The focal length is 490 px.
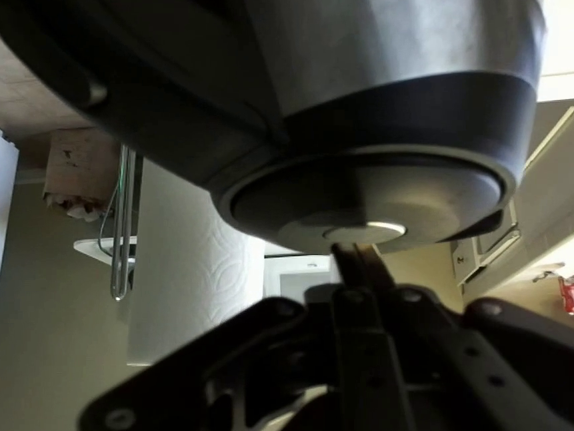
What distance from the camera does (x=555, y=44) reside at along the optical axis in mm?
483

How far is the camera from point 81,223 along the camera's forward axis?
2.55 m

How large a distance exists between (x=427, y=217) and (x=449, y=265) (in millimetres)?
2316

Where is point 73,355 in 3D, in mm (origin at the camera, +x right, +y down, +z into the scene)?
(-1046, 683, 2329)

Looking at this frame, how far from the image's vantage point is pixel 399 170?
0.456 feet

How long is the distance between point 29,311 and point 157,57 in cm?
267.3

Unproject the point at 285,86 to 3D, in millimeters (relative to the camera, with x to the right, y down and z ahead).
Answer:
(-1, -35, 135)

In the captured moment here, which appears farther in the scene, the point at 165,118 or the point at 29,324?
the point at 29,324

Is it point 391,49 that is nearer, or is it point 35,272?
point 391,49

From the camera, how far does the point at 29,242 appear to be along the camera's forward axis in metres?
2.53

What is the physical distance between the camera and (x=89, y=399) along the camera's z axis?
226.0 centimetres

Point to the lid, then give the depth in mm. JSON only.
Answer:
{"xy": [300, 198], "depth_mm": 150}

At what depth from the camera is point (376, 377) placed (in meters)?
0.09

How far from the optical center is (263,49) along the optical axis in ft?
0.45

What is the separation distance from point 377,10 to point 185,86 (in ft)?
0.18

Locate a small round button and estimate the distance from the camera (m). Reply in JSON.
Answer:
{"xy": [365, 233], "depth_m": 0.170}

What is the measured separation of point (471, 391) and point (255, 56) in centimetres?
9.9

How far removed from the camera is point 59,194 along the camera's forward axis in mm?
2366

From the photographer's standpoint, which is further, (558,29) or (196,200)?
(558,29)
